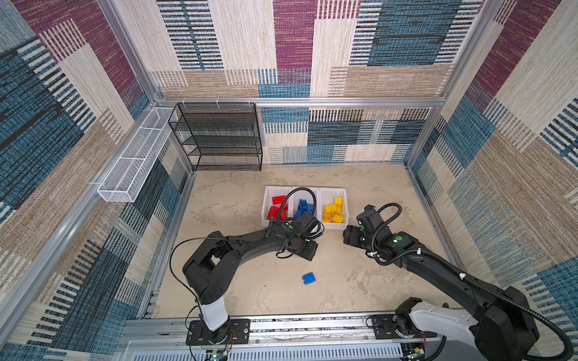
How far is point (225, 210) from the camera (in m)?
1.055
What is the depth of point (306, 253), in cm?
78.7
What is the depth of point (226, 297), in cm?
82.0
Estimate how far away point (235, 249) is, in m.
0.492
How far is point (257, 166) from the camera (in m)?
1.072
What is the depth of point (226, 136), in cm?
112.3
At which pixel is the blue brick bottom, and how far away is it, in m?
(308, 278), 0.852 m
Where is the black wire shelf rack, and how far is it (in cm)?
(215, 136), 111.8 cm
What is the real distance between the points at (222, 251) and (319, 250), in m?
0.504
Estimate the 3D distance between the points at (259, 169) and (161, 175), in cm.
43.1
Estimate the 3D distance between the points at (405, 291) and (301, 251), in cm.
41.5
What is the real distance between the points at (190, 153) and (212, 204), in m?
0.252
